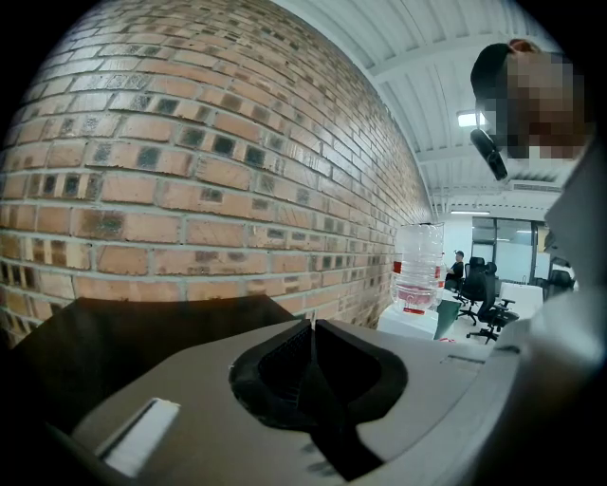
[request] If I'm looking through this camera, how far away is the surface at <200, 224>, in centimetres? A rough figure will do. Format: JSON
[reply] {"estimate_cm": 23}
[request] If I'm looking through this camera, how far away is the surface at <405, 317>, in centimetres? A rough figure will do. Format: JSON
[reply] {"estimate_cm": 58}
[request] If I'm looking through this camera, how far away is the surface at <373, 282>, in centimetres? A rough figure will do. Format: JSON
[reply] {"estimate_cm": 73}
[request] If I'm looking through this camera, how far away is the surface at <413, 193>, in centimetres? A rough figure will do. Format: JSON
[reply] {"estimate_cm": 138}
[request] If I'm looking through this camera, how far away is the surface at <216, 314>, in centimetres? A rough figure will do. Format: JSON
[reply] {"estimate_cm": 20}
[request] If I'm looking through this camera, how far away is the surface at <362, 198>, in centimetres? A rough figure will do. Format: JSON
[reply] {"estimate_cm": 59}
